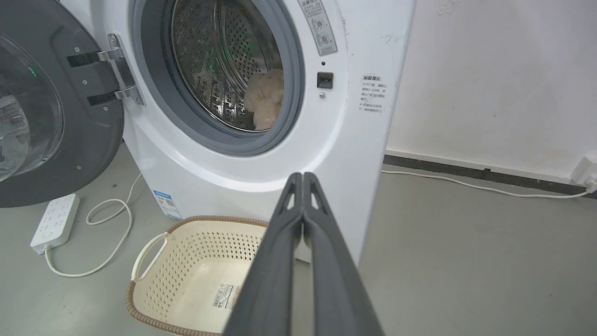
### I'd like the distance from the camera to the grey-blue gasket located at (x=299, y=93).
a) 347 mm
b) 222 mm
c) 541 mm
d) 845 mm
a

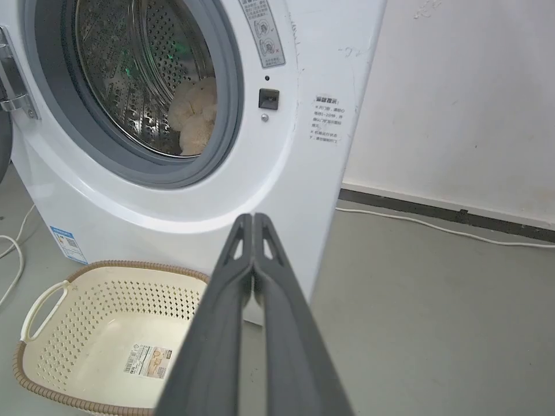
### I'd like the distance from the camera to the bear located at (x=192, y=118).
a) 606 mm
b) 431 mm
a

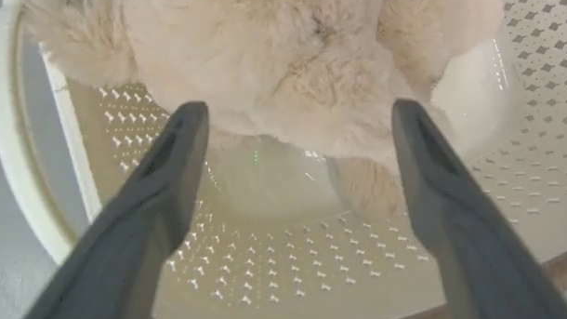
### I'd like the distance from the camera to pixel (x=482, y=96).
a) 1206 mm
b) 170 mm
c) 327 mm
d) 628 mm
c

